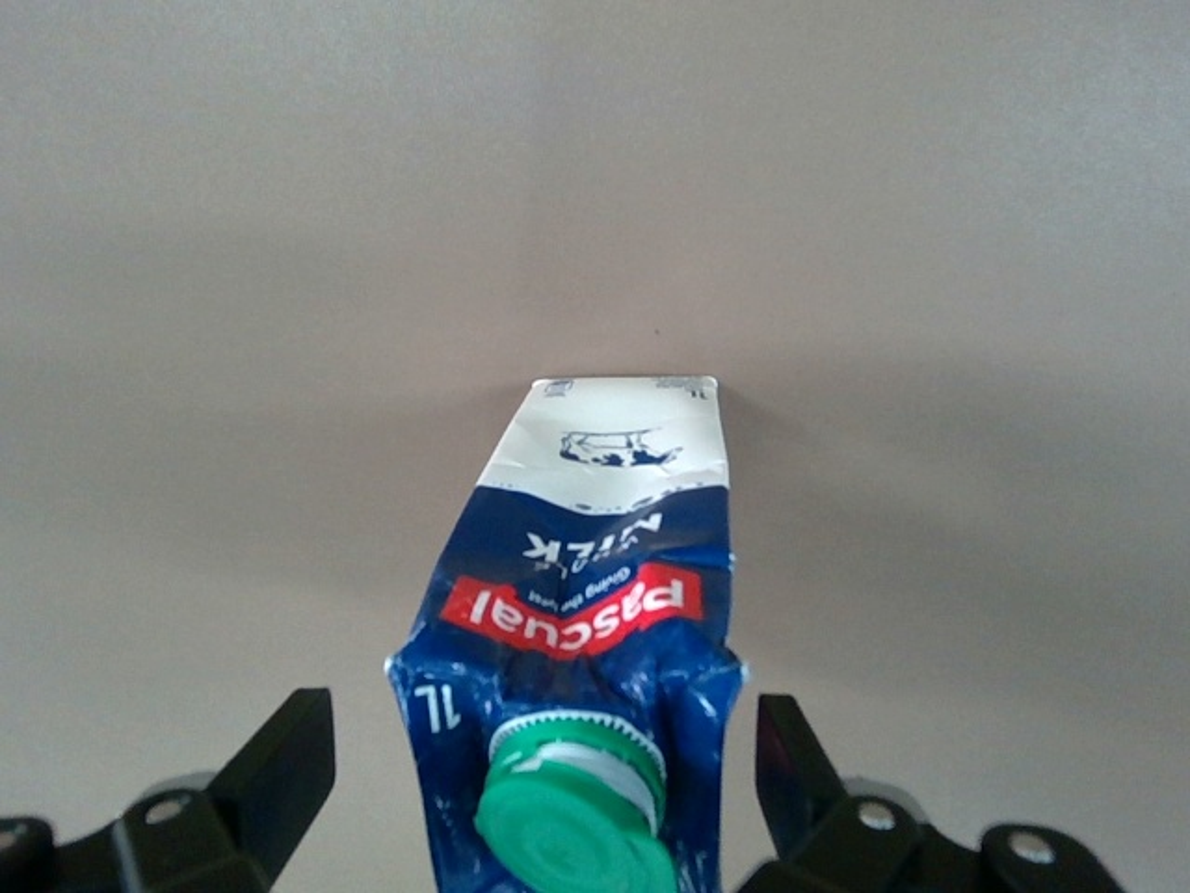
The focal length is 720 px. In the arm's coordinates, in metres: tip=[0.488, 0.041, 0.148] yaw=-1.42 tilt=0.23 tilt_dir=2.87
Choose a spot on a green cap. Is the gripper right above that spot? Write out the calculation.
Green cap: at (571, 804)
Where the gripper would land: (552, 711)
Error right in the image: about 0.010 m
Error up in the image: about 0.022 m, ignoring height (the point only appears below the landing spot because of the viewpoint)
Image right, in the arm's axes = (cos(yaw), sin(yaw)) = (cos(-1.42), sin(-1.42)) = (0.150, -0.989)
Image up, in the arm's axes = (-sin(yaw), cos(yaw)) = (0.989, 0.150)
Move = error right * image right + error up * image up = 0.010 * (0.150, -0.989) + 0.022 * (0.989, 0.150) = (0.023, -0.007) m
New position = tip + move = (0.488, 0.041) + (0.023, -0.007) = (0.511, 0.034) m
Length of the move = sqrt(0.023^2 + (-0.007)^2) = 0.024 m
Lined up (within 0.02 m)? 0.024 >= 0.02, so no
